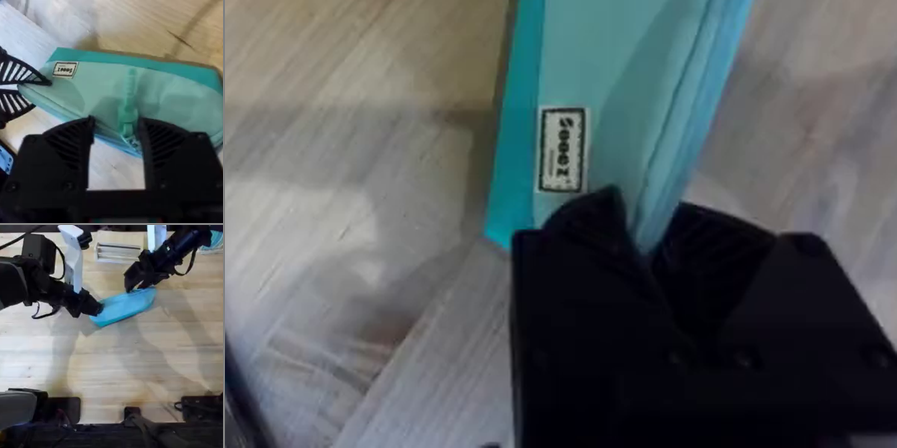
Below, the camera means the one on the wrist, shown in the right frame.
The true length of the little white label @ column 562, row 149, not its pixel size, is 3 centimeters.
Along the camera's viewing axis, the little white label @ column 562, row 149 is 19 centimeters out.
